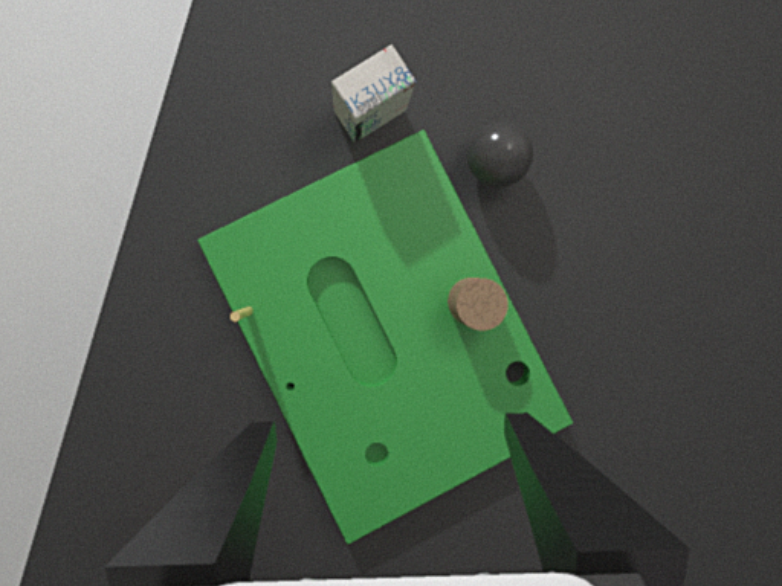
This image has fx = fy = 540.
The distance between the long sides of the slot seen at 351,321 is 3 cm.
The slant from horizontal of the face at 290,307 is 0 deg.
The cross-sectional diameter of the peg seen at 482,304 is 3 cm.
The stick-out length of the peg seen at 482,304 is 3 cm.
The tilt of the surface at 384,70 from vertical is 90 deg.
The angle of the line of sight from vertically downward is 5 deg.
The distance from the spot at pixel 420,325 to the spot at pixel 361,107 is 14 cm.
